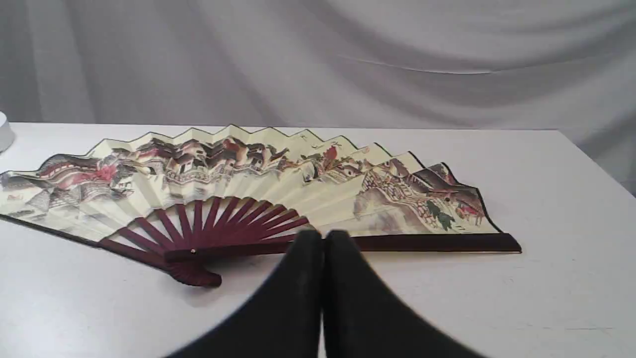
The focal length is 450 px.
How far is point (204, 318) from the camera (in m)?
0.36
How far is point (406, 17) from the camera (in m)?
1.35
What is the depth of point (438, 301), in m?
0.38
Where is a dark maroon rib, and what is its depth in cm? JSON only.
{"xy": [160, 237], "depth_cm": 44.6}
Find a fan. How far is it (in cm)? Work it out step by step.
Location: (189, 198)
Edges: (24, 224), (459, 182)
Size in the image = √((459 - 24)² + (224 - 182)²) = 437 px
Actual size ≈ 47.2 cm
Depth = focal length × actual size / size in the image = 450 × 47.2 / 437 = 48.6 cm
